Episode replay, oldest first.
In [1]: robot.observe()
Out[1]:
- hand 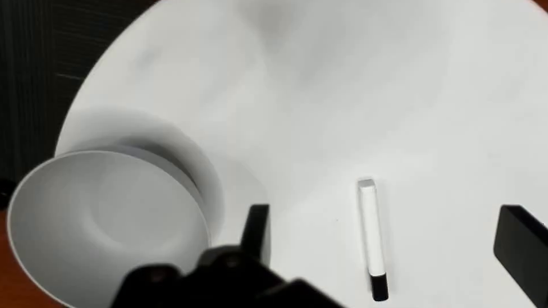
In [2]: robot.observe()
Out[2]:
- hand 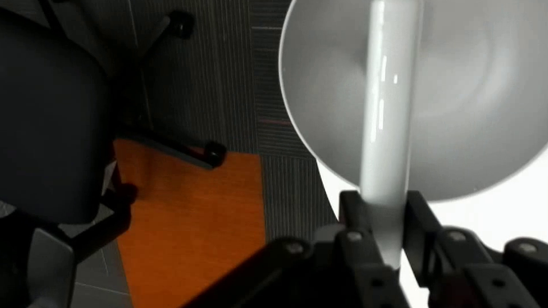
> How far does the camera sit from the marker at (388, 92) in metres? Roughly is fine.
0.15 m.
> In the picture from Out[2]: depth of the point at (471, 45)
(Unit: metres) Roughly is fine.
0.28 m.
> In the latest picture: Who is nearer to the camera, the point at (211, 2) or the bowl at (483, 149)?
The bowl at (483, 149).
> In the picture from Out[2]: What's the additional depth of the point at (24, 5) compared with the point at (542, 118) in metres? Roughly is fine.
1.08 m.
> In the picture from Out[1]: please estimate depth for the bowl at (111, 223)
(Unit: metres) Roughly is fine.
0.44 m.
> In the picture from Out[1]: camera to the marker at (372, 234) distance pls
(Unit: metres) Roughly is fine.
0.42 m.
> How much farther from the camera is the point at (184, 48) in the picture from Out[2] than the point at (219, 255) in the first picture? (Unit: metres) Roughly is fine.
1.06 m.
